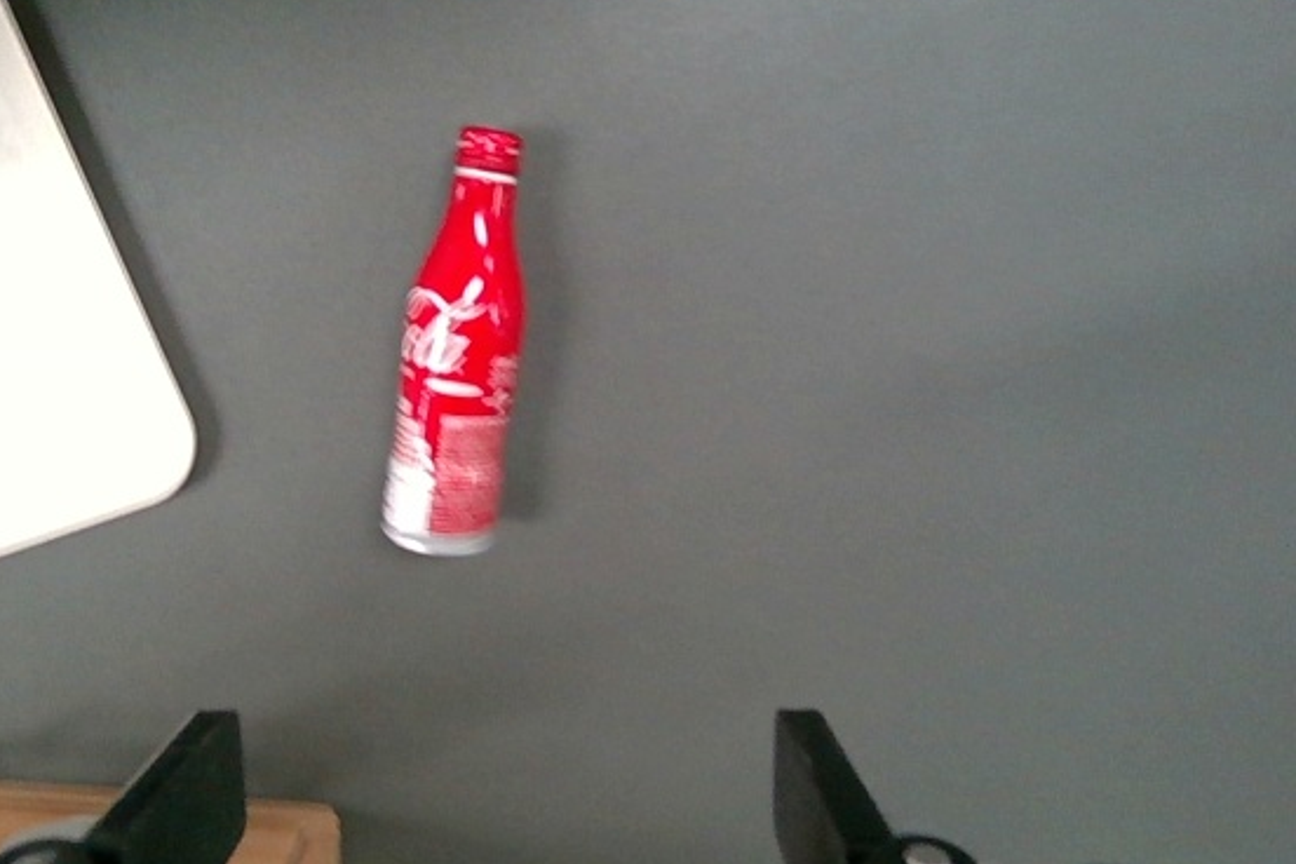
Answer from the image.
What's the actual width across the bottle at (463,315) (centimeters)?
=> 4.9 centimeters.
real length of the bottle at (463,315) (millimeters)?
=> 182 millimeters.
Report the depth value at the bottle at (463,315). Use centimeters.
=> 37.9 centimeters.
